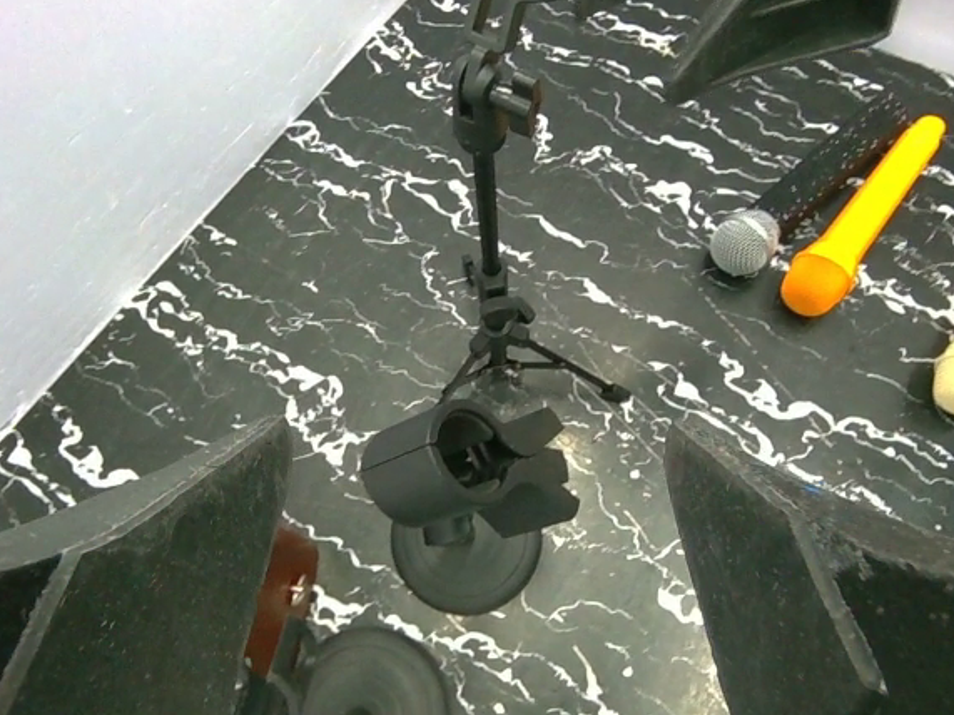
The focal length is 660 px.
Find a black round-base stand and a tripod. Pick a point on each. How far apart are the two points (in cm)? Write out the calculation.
Black round-base stand: at (470, 577), depth: about 45.9 cm
Tripod: at (495, 99), depth: about 24.8 cm
Gap in the image plane: about 25.3 cm
Depth gap = 45.9 - 24.8 = 21.1 cm
Total distance = sqrt(gap in the image plane^2 + depth gap^2) = sqrt(25.3^2 + 21.1^2) = 32.9 cm
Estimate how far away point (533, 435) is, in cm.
29.5
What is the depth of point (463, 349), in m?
0.54
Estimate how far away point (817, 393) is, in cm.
51.3
